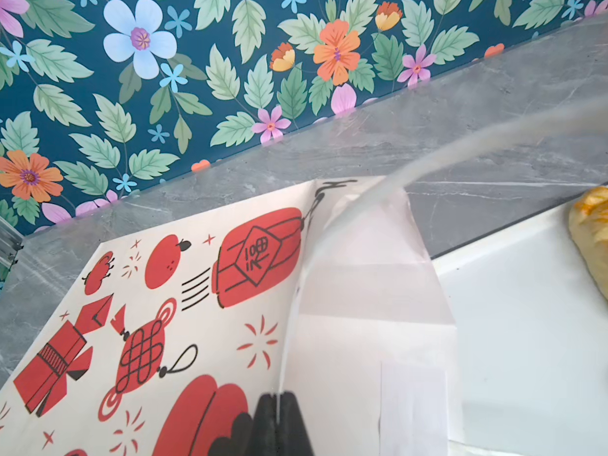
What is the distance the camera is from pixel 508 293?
0.287 metres

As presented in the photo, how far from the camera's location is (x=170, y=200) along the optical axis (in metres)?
0.469

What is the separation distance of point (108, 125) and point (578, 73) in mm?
635

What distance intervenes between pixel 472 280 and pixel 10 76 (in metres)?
0.567

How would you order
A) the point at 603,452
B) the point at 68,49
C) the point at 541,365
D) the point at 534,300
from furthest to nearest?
1. the point at 68,49
2. the point at 534,300
3. the point at 541,365
4. the point at 603,452

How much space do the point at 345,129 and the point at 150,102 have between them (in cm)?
28.1

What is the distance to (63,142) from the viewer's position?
0.452m

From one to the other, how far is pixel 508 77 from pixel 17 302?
2.365 feet

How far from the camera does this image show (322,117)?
541 millimetres

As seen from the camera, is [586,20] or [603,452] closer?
[603,452]

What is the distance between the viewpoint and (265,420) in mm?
81

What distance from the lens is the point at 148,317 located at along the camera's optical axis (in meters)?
0.190

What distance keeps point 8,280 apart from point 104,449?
45.0 centimetres

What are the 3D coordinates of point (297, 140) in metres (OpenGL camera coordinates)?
(-0.013, 0.122, -0.495)

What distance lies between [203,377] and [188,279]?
0.067m

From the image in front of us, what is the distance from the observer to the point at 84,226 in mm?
478

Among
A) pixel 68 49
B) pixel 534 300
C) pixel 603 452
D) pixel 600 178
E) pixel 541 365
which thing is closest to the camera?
pixel 603 452

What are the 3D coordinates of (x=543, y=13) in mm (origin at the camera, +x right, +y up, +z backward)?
(365, 308, -533)

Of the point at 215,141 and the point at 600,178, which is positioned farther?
the point at 215,141

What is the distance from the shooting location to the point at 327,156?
45.6 cm

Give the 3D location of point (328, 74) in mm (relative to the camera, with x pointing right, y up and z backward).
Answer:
(35, 217, -501)

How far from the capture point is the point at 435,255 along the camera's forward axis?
12.72 inches
